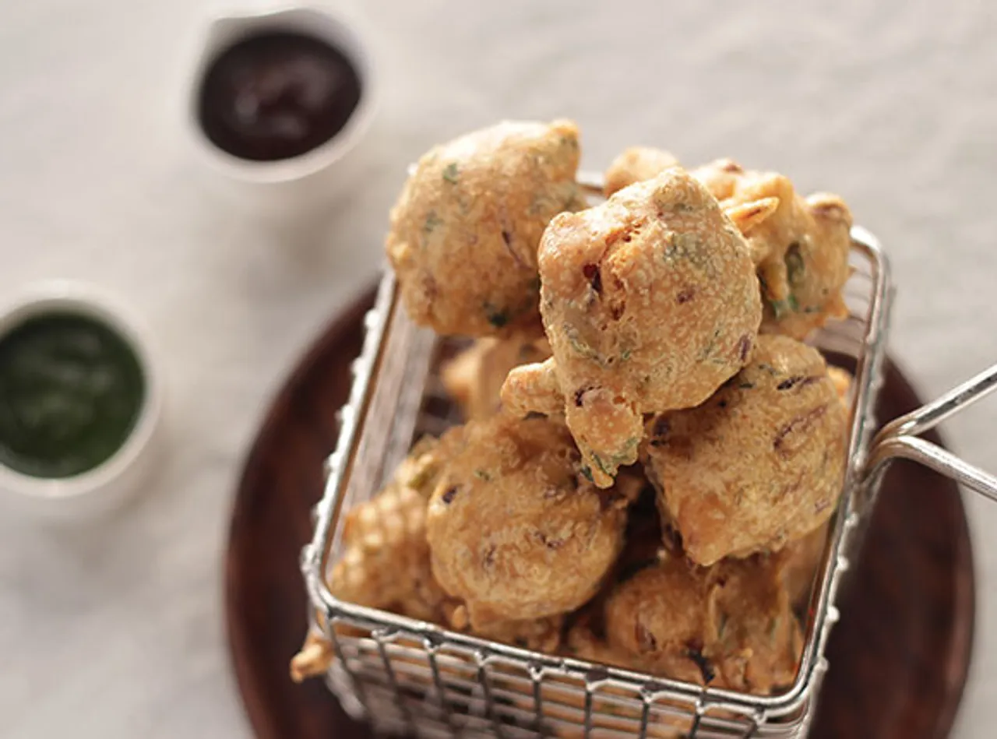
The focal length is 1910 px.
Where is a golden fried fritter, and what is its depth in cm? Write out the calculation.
Pixel: (637, 313)
Endpoints: (577, 441), (703, 188)
Apparent span = √((703 − 577)² + (441 − 188)²) = 283 px
True span ≈ 5.1 cm
Depth = focal length × true span / apparent span = 1910 × 5.1 / 283 = 34.4 cm
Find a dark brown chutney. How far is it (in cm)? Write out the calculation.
Pixel: (276, 95)
Endpoints: (199, 114), (358, 77)
Apparent span = √((358 − 199)² + (114 − 77)²) = 163 px
True span ≈ 4.7 cm
Depth = focal length × true span / apparent span = 1910 × 4.7 / 163 = 55.1 cm
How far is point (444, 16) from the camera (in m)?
0.58
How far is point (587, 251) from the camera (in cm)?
34.4
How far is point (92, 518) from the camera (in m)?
0.52
